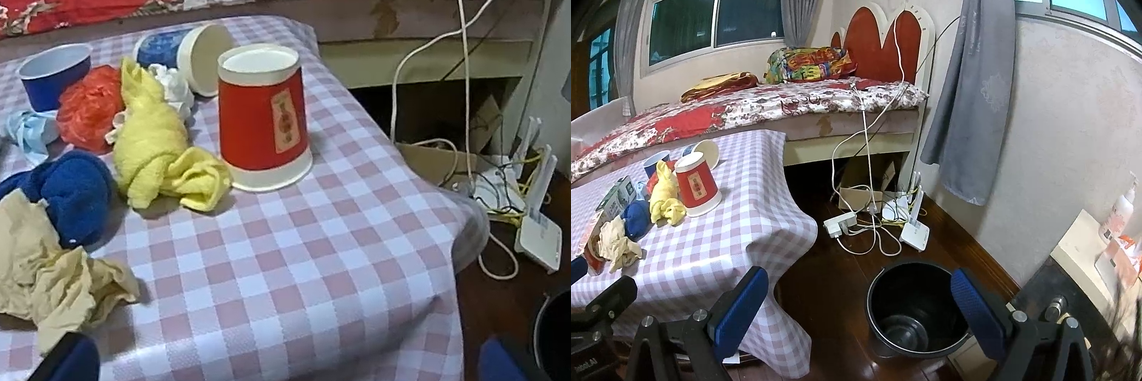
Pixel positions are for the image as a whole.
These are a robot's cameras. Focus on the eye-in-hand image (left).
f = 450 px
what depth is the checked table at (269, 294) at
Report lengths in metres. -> 0.235 metres
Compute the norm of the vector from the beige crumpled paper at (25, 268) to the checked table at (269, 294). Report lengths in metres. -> 0.130 metres
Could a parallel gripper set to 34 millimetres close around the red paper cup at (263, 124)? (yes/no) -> no
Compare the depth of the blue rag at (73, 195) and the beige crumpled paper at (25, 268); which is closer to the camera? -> the beige crumpled paper
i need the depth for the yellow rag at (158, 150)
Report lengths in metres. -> 0.275 metres
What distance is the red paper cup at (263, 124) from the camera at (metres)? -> 0.281 metres
